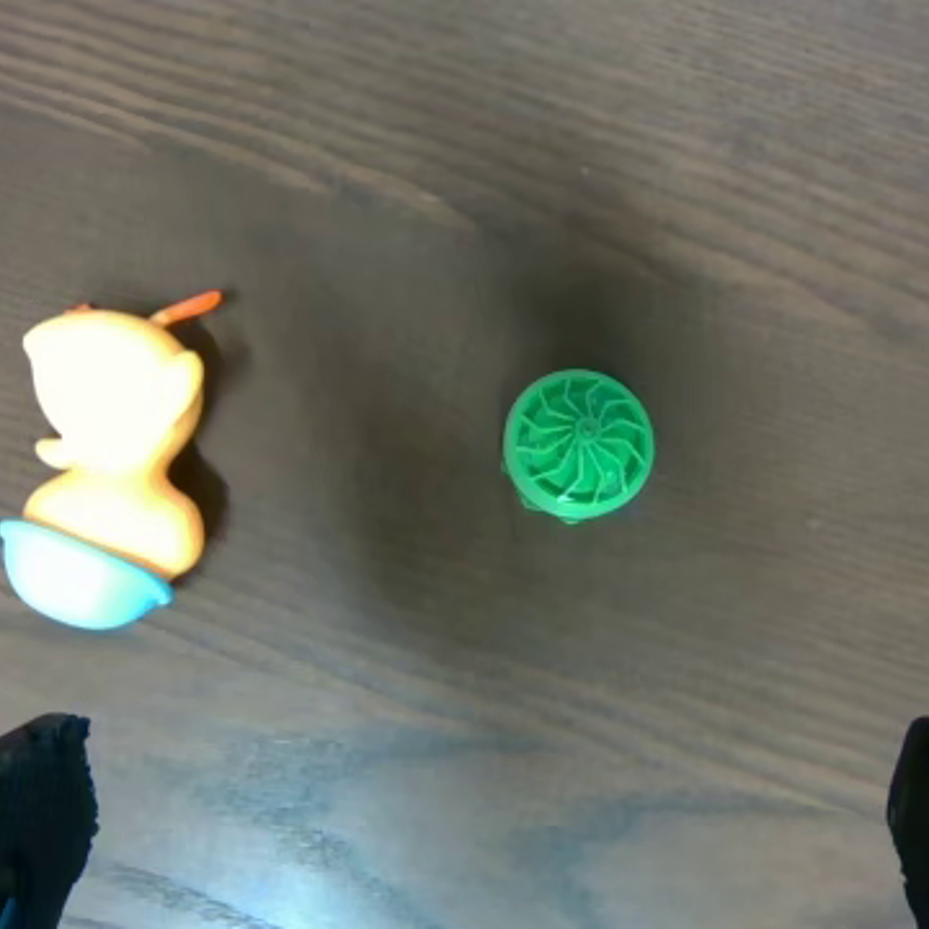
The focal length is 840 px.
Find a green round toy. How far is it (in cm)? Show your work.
Position in the image: (581, 450)
Edge pixels: (541, 381), (614, 509)
Size in the image = sqrt((614 - 541)**2 + (509 - 381)**2) = 147 px
Actual size ~ 5.0 cm
Depth = focal length * actual size / size in the image = 840 * 5.0 / 147 = 28.6 cm
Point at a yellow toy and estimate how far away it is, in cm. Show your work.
Position in the image: (104, 538)
Edge pixels: (95, 628), (118, 314)
Size in the image = sqrt((118 - 95)**2 + (628 - 314)**2) = 315 px
Actual size ~ 9.9 cm
Depth = focal length * actual size / size in the image = 840 * 9.9 / 315 = 26.4 cm
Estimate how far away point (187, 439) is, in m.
0.282
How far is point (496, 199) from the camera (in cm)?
33.4
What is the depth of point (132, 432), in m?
0.265
